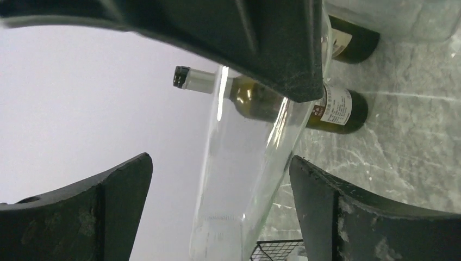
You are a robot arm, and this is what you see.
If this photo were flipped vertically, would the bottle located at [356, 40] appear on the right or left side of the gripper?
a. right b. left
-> a.
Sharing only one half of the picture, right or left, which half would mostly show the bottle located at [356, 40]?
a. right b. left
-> a.
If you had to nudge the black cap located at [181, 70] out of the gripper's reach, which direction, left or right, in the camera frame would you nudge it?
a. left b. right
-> a.
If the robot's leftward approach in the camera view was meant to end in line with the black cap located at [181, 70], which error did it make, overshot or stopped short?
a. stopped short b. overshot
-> a.
